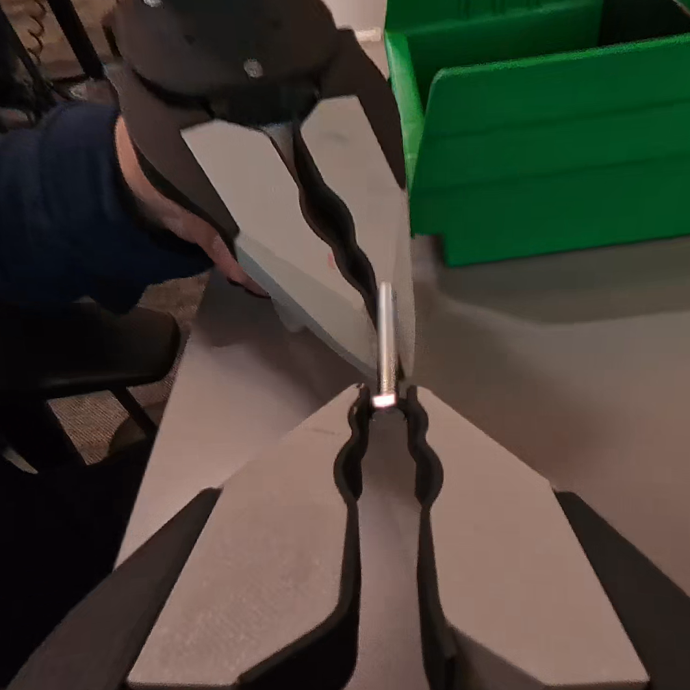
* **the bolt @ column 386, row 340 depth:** 15.4 centimetres
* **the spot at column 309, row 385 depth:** 26.1 centimetres
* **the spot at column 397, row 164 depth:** 19.0 centimetres
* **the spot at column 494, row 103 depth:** 23.0 centimetres
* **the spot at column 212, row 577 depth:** 7.5 centimetres
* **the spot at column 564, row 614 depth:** 6.4 centimetres
